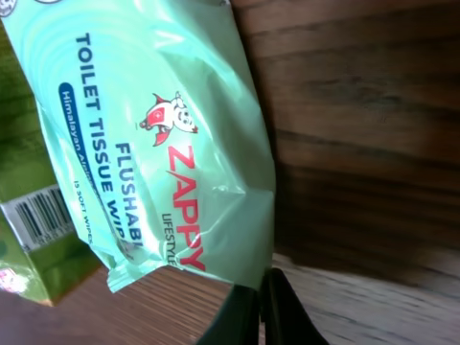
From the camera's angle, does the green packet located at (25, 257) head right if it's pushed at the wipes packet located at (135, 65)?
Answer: Yes.
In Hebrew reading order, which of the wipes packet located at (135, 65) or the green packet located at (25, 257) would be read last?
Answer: The green packet.
